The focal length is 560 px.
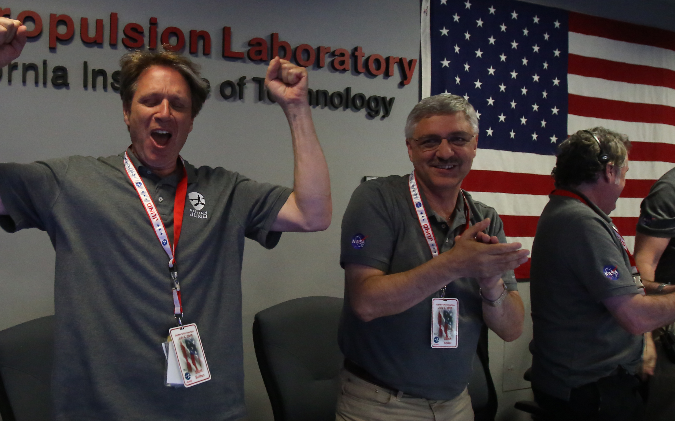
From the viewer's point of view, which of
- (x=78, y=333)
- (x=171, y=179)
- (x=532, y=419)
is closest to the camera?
(x=78, y=333)

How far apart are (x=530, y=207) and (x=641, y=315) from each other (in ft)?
6.08

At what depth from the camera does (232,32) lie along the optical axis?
2.62 m

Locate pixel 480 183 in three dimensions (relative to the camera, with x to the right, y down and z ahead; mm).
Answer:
(789, -141, 3317)

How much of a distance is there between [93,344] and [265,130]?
1684 millimetres

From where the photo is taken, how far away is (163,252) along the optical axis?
1254mm

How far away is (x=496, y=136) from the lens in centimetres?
340

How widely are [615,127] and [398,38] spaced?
1.70 metres

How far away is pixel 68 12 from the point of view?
7.43 ft

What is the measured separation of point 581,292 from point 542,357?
0.79ft

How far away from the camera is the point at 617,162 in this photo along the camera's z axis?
6.42ft

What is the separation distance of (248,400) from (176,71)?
68.0 inches

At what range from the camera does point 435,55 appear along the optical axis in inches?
127

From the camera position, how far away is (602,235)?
1763 millimetres

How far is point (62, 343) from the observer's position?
1.17 m

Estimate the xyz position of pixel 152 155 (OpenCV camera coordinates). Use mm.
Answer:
(-448, -132, 1317)

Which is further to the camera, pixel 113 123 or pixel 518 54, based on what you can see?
pixel 518 54

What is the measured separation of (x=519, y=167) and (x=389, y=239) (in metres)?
2.16

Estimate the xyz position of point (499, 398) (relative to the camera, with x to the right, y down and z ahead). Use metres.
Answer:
(0.94, 1.11, 3.37)

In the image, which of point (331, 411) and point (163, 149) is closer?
point (163, 149)

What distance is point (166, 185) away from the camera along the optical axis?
1.35m

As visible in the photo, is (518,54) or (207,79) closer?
(207,79)

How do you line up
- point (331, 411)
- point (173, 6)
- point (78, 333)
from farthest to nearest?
point (173, 6) > point (331, 411) > point (78, 333)
